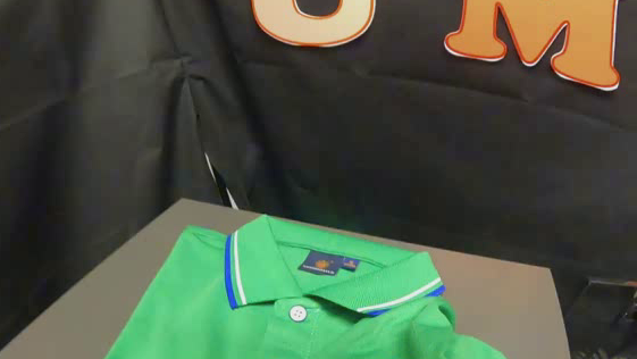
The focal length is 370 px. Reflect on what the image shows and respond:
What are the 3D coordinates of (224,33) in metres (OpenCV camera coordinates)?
(-0.203, -0.384, 0.746)

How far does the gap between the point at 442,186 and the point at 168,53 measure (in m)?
0.675

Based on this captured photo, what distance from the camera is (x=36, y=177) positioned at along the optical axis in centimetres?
47.7

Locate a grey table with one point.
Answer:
(57, 350)

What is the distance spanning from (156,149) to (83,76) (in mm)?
264

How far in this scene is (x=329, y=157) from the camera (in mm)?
832

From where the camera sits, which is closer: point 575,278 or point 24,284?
point 24,284

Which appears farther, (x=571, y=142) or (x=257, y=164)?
(x=257, y=164)

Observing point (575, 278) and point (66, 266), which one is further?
point (575, 278)

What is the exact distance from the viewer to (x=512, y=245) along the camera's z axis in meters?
0.773

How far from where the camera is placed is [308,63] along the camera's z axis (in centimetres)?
73.1

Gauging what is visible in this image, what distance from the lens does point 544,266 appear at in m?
0.762

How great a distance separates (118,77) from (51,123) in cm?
16.9

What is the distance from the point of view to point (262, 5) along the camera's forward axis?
67.7cm

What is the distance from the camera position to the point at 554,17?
51.1 centimetres

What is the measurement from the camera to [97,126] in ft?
1.901

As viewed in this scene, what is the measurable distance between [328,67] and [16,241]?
2.295 ft

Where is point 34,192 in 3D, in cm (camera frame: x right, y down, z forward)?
(-47.3, 0.8, 47.7)
